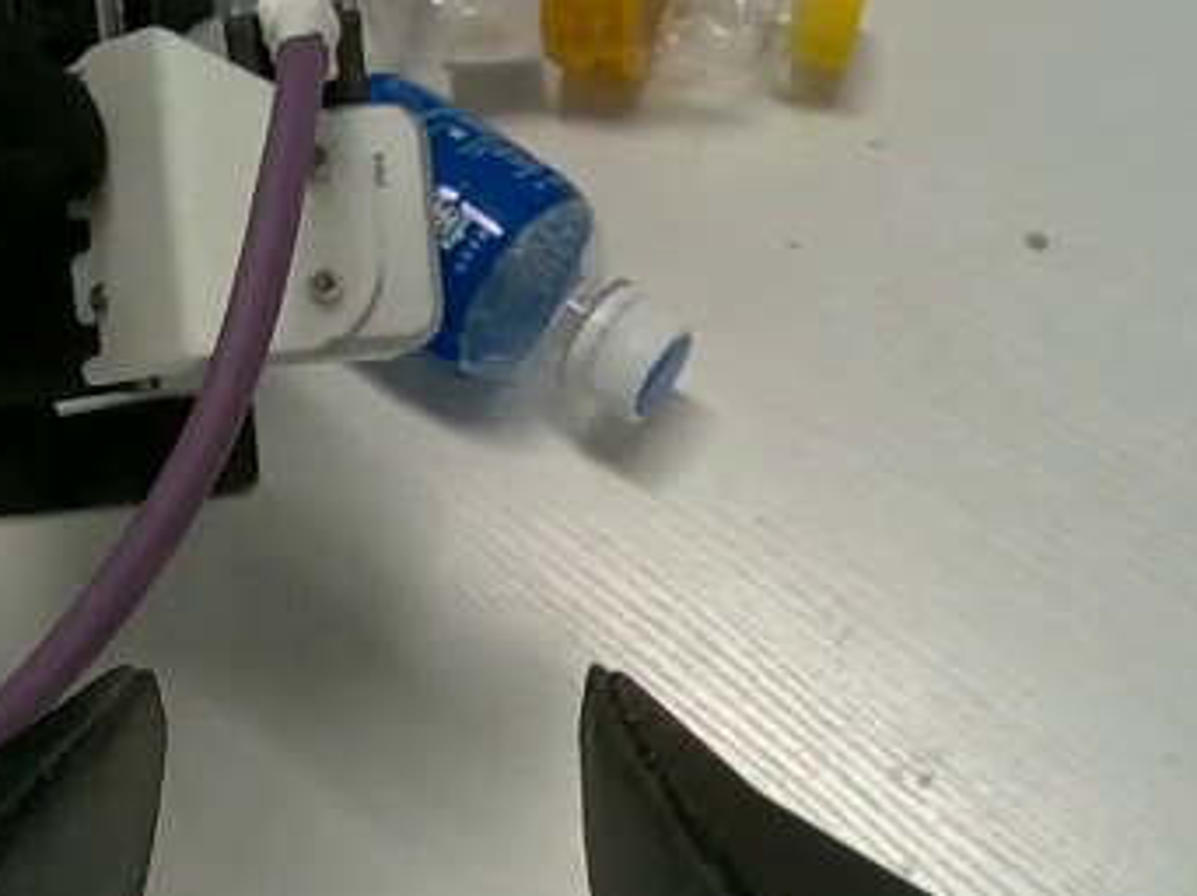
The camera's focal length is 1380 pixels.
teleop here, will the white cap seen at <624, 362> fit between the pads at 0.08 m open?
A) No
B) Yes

B) Yes

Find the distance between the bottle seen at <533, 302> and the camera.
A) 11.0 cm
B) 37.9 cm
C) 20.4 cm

B) 37.9 cm

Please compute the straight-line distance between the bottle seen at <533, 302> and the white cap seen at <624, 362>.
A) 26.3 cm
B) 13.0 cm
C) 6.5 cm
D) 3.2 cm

D) 3.2 cm

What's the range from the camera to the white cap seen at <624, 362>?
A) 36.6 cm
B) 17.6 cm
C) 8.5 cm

A) 36.6 cm

